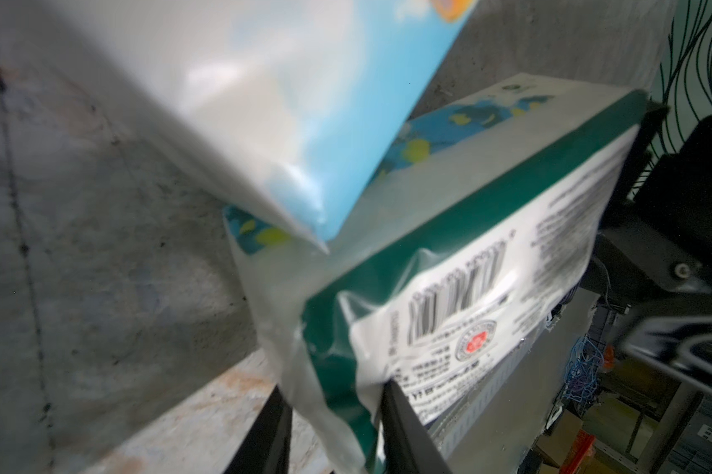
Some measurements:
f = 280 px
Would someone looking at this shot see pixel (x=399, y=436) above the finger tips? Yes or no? No
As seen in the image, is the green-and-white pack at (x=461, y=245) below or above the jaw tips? Above
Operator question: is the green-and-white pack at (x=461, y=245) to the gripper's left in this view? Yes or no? No
